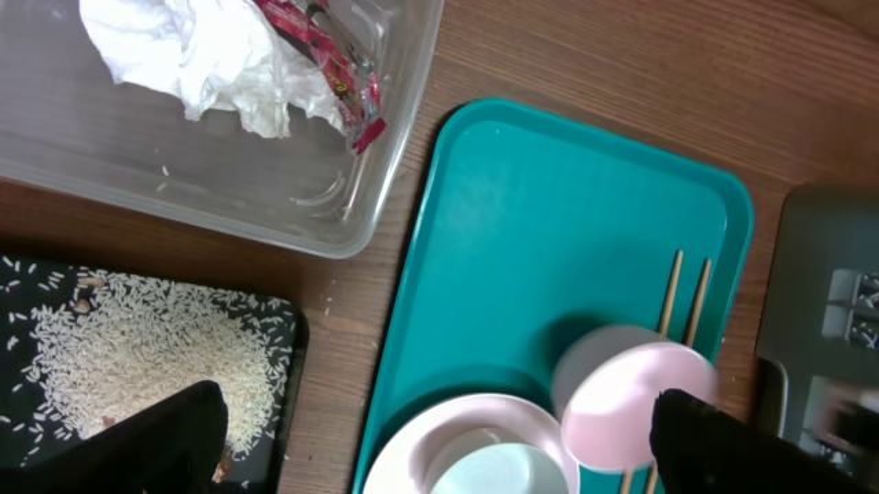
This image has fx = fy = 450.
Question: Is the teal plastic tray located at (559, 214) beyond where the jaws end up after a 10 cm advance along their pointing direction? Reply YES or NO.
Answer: YES

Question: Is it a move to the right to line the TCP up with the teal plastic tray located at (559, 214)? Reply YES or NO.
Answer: YES

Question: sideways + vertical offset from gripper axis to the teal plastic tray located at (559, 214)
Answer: right by 10.0 cm / down by 6.7 cm

